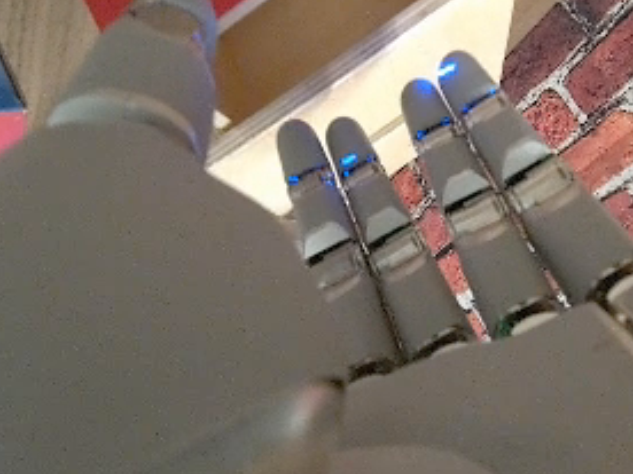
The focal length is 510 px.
how far away is the point at x=271, y=424 from the camera in this shot
[mm] Digits only.
46

Let me know the depth of the point at x=526, y=152. [mm] Digits only.
109

distance from camera to the point at x=280, y=99 (mm)? Digits only.
210

